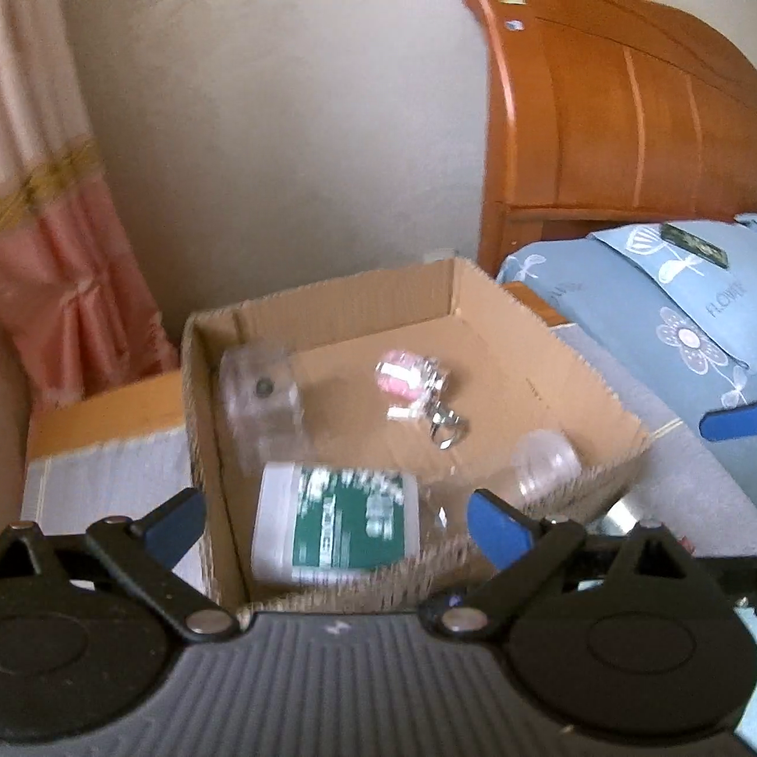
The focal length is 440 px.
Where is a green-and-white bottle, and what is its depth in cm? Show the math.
Position in the image: (336, 524)
Endpoints: (255, 521), (420, 536)
Apparent span = sqrt((420 - 255)^2 + (536 - 521)^2) = 166 px
Physical span ≈ 8.3 cm
Distance from the camera = focal length * physical span / apparent span = 440 * 8.3 / 166 = 22.0 cm
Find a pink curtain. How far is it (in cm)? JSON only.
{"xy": [50, 262], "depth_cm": 45.8}
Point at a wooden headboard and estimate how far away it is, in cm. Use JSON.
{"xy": [633, 116], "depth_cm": 62.3}
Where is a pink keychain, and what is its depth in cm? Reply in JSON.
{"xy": [406, 378], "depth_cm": 31.4}
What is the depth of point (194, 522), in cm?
12.7
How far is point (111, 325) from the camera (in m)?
0.587
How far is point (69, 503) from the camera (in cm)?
28.4
